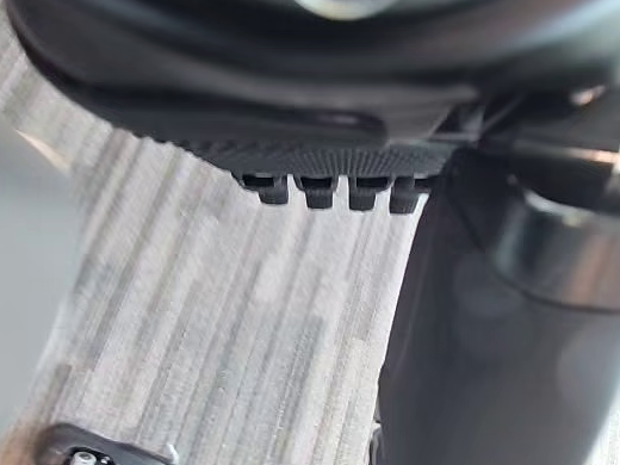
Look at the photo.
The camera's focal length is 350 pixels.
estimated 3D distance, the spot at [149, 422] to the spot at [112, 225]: 12.1 inches
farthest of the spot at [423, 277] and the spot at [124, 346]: the spot at [124, 346]
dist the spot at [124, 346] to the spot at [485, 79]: 24.9 inches
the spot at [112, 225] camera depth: 22.9 inches
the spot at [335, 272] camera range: 26.1 inches
